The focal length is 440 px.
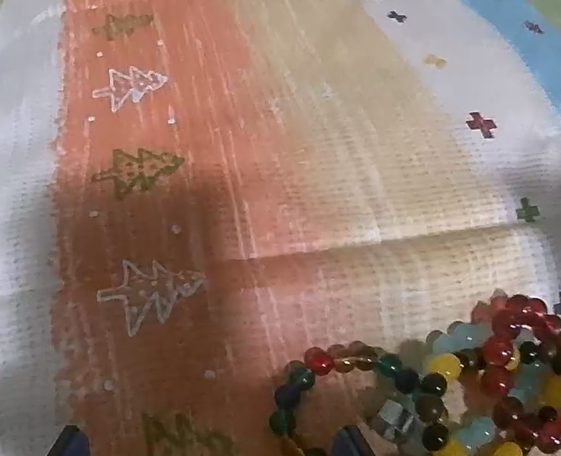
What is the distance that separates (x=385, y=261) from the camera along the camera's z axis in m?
0.185

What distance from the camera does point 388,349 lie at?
0.545 ft

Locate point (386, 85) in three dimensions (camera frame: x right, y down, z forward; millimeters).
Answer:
(63, -86, 247)

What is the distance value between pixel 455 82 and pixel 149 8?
0.205 metres

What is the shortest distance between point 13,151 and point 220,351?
154 mm

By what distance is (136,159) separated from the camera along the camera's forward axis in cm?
20.2

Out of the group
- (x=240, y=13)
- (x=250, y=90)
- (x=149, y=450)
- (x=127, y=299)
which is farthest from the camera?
(x=240, y=13)

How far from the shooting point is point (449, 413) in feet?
0.507

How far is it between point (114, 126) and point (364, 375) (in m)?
0.168

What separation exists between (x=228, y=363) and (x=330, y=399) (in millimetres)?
41

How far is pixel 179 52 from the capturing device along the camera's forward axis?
0.249 metres

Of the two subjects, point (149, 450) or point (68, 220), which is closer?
point (149, 450)

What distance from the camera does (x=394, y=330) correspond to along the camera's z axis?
0.170m

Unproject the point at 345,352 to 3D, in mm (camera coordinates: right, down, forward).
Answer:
(26, 46, 163)

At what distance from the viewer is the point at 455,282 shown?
0.603 ft

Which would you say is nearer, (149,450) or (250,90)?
(149,450)

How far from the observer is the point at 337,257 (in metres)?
0.184

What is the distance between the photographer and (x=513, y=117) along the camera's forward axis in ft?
0.810

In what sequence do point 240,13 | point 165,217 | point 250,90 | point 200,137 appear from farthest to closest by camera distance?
point 240,13 → point 250,90 → point 200,137 → point 165,217

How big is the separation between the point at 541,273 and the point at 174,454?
0.186 meters

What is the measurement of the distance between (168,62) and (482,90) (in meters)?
0.193

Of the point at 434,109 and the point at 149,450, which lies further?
the point at 434,109

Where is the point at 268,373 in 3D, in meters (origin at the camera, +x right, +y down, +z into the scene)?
(-0.004, 0.053, 0.156)
